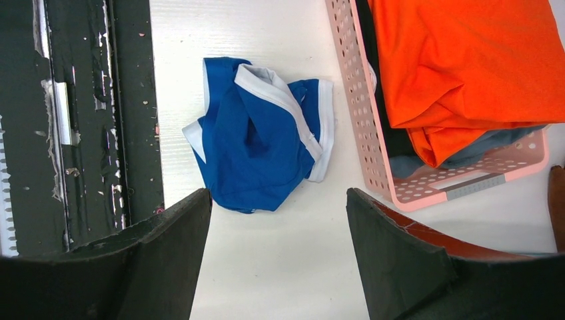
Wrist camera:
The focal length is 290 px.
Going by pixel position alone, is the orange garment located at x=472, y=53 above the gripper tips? Yes.
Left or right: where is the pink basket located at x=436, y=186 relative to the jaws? Right.
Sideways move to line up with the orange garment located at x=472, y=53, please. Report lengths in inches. Right 7.8 in.
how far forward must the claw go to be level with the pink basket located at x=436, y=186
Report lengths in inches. 4.4 in.
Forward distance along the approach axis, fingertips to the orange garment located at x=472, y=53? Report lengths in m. 0.188 m.
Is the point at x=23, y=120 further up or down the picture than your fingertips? Up.
